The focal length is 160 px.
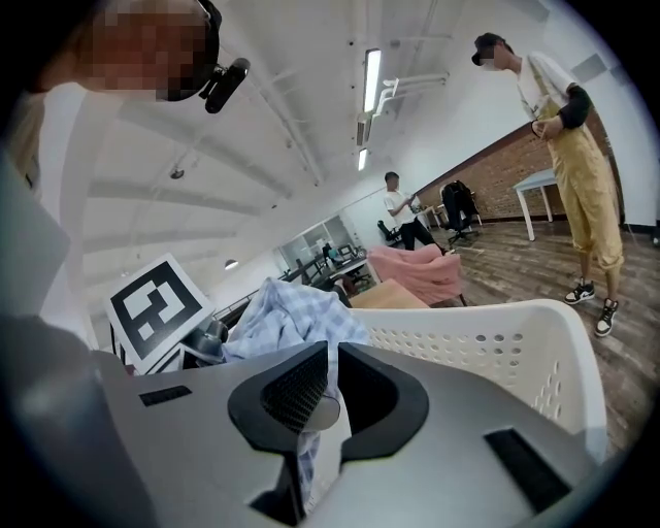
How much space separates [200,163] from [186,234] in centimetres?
270.5

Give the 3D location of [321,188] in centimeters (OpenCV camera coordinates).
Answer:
(-34.3, -271.9, 516.4)

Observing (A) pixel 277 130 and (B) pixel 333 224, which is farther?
(B) pixel 333 224

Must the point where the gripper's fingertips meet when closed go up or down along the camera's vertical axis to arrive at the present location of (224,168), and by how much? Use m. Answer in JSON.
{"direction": "up", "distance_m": 2.051}

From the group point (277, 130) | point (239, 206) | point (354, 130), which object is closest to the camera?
point (277, 130)

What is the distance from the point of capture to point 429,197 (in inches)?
161.61

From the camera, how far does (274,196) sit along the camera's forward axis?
192.45 inches

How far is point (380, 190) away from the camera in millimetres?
5028

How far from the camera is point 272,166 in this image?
335.3 centimetres

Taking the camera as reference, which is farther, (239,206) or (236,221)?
(236,221)

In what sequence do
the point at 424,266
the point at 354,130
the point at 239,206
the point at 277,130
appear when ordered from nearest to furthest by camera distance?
1. the point at 424,266
2. the point at 277,130
3. the point at 354,130
4. the point at 239,206

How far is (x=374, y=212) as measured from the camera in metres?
5.191

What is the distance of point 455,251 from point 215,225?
6402 millimetres

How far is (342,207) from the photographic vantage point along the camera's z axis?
5.227m

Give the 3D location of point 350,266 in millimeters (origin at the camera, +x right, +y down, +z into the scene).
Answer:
(247, 17, 1996)

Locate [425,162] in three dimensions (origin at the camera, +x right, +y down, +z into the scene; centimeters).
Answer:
(254.2, -277.5, 338.3)

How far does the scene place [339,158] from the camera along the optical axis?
4200 millimetres

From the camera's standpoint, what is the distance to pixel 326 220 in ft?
17.344

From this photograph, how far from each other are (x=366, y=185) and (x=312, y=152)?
7.723 feet

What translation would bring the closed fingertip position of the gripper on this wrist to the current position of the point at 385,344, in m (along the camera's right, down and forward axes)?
(0.082, 0.057, 0.090)

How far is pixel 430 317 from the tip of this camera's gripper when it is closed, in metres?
0.107

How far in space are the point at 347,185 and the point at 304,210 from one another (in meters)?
1.745

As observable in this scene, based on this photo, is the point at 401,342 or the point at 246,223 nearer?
the point at 401,342

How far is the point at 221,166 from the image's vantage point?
8.043ft

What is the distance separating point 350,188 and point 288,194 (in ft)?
7.103

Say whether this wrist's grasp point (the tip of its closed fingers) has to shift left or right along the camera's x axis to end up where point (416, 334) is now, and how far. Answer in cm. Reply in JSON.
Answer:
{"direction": "right", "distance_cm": 10.1}

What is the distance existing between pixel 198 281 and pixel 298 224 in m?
5.044
